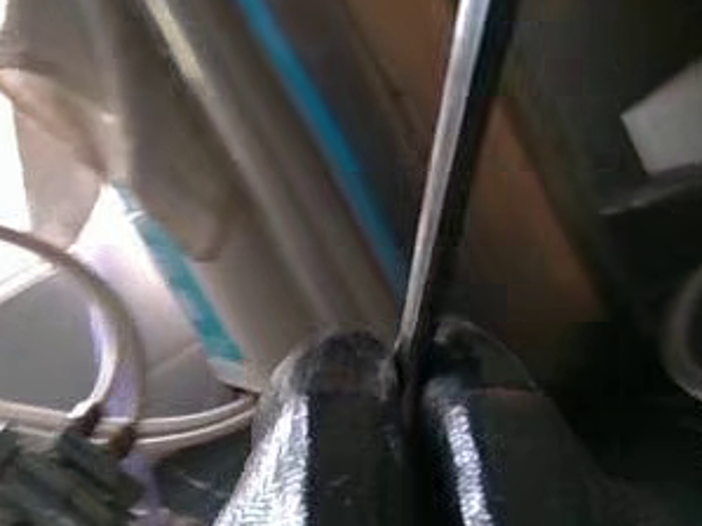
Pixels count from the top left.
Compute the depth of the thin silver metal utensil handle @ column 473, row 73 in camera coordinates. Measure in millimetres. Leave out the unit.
69
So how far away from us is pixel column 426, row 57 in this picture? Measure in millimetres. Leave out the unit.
316
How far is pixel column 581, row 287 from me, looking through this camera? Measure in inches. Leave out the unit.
13.4
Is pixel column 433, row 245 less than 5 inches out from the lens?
Yep.
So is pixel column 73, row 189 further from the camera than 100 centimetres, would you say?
Nope.
